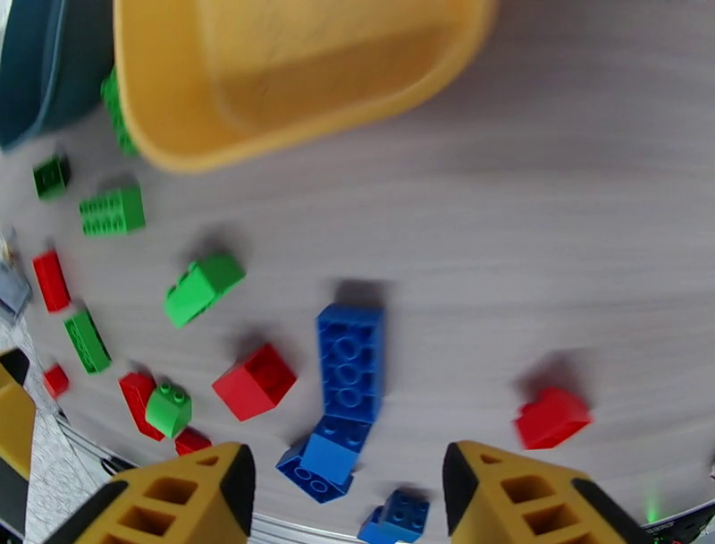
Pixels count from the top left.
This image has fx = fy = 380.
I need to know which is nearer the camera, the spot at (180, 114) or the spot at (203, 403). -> the spot at (180, 114)
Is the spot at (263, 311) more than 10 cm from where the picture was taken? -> yes
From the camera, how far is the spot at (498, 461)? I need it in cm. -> 7.5 cm
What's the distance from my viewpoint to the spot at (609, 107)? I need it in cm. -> 13.2 cm
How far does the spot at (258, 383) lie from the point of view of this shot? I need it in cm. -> 20.9 cm
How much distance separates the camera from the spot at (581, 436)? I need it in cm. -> 18.9 cm
